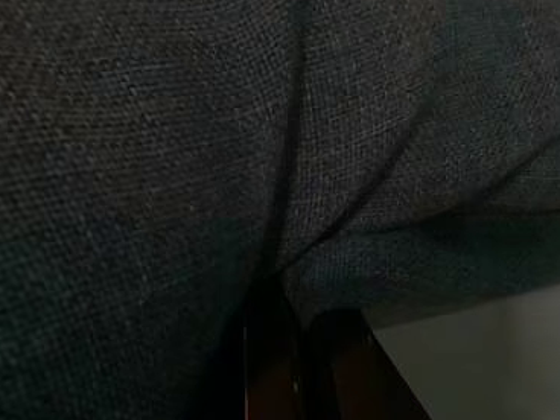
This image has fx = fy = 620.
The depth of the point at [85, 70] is 6.0 centimeters.
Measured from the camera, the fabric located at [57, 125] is 5.8 centimeters away.
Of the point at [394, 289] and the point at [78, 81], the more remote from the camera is the point at [394, 289].
